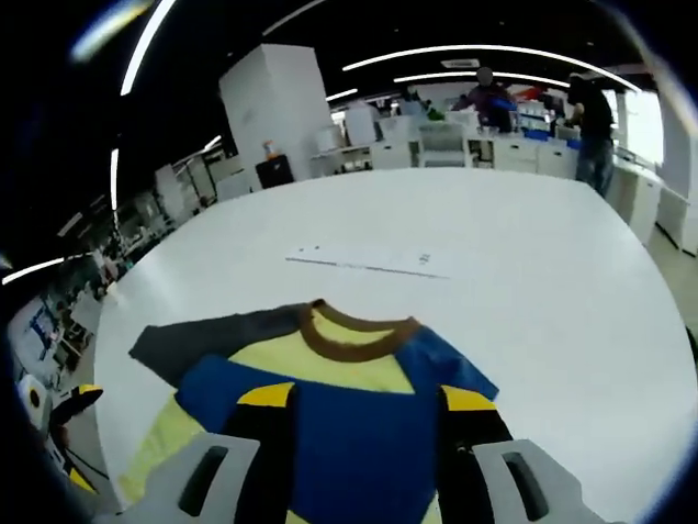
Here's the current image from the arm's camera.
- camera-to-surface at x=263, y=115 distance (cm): 231
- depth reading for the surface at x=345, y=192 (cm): 72
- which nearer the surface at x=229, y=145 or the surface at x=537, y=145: surface at x=537, y=145
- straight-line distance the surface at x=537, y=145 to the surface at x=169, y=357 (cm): 239
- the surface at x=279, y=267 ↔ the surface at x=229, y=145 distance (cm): 335
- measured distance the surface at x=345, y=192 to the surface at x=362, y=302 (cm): 51
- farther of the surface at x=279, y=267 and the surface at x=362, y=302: surface at x=279, y=267
